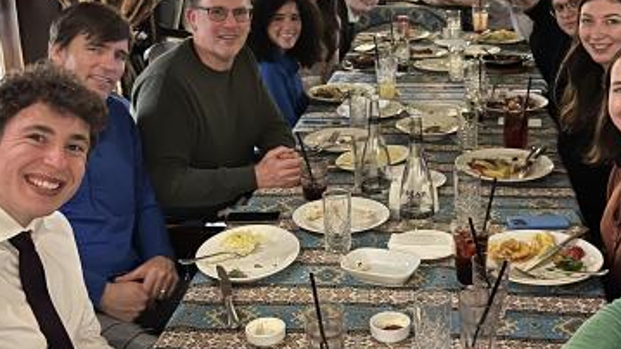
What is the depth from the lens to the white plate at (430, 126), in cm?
288.3
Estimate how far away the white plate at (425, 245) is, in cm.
196.6
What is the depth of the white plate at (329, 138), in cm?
275.6
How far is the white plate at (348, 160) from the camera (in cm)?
256.2
